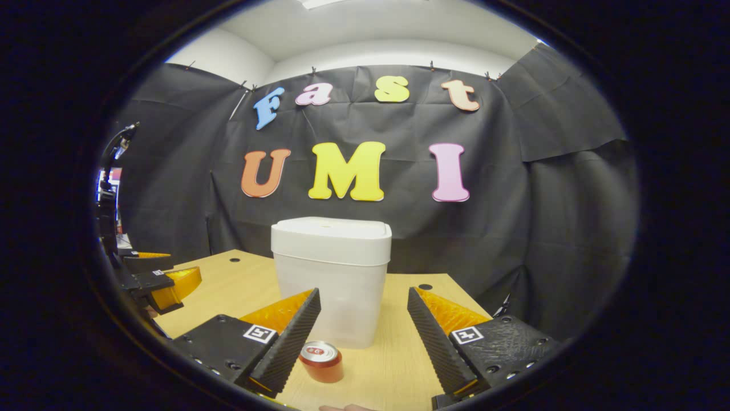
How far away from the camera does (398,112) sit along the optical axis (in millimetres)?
782

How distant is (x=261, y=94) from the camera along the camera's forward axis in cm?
85.2

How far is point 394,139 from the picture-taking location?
78.1 centimetres

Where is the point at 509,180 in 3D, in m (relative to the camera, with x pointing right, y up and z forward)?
(0.675, 0.170, 0.661)

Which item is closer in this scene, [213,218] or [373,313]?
[373,313]

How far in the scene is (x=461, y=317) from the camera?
84mm

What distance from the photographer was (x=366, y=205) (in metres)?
0.787

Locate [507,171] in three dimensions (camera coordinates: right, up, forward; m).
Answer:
(0.670, 0.221, 0.660)

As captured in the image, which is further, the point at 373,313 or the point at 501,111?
the point at 501,111

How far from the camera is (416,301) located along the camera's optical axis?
126 millimetres

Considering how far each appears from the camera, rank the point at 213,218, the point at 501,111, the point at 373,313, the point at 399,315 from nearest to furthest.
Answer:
1. the point at 373,313
2. the point at 399,315
3. the point at 501,111
4. the point at 213,218

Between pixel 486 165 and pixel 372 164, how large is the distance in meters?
0.537

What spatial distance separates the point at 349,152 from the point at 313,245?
656 millimetres

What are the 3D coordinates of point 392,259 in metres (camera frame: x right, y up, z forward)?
(0.113, -0.235, 0.776)

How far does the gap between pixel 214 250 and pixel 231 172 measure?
58.7cm

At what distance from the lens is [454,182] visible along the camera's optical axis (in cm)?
70.8

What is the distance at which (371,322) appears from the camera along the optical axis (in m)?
0.268

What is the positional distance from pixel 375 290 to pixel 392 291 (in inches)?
15.38

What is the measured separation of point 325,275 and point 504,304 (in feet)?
3.467

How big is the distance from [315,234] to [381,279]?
0.126 meters

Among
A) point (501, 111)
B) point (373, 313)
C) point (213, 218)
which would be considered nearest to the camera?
point (373, 313)

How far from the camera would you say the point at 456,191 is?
0.705m
